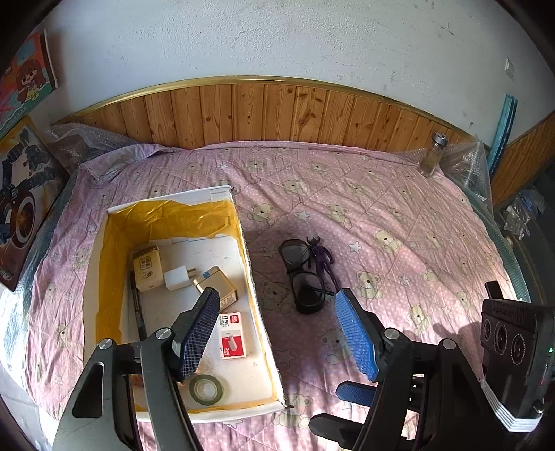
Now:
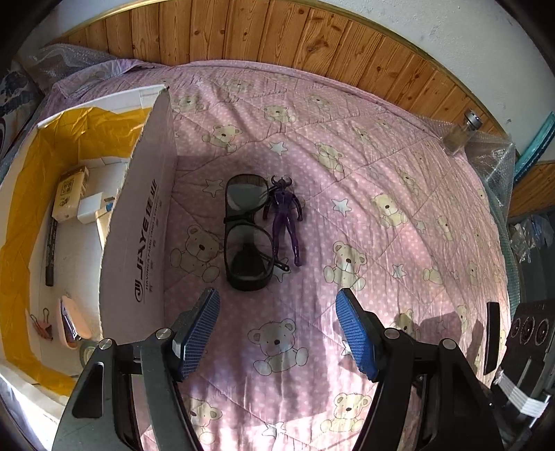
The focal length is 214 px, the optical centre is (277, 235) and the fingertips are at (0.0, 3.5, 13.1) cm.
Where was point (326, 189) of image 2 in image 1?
[342, 238]
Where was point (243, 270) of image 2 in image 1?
[307, 301]
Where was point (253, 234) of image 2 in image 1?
[306, 278]
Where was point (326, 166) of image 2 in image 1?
[338, 221]
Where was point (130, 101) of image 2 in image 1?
[202, 197]
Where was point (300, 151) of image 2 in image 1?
[318, 214]
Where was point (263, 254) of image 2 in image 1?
[316, 288]
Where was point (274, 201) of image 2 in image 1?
[312, 254]
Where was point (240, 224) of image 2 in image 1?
[299, 273]
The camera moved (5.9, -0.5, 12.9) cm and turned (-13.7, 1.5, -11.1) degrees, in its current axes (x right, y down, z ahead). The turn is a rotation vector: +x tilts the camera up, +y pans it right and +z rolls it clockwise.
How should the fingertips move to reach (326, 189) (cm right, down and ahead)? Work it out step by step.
Same point in image 1: (342, 238)
Lens distortion: too large to triangulate
Depth by eye: about 29.3 cm
Right of the camera: about 7.0 cm
Down from the camera: about -6.6 cm
From the fingertips = (right, down, depth) - fingertips = (7.0, -6.6, 29.3) - (0.0, 3.5, 13.1) = (7.0, -10.1, 16.2) cm
Between the fingers? no
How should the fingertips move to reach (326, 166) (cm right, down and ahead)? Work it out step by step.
Same point in image 1: (338, 221)
Lens distortion: too large to triangulate
Depth by eye: about 31.6 cm
Right of the camera: about 7.7 cm
Down from the camera: about -10.8 cm
From the fingertips = (right, down, depth) - fingertips = (7.7, -10.8, 31.6) - (0.0, 3.5, 13.1) = (7.7, -14.3, 18.5) cm
Between the fingers? no
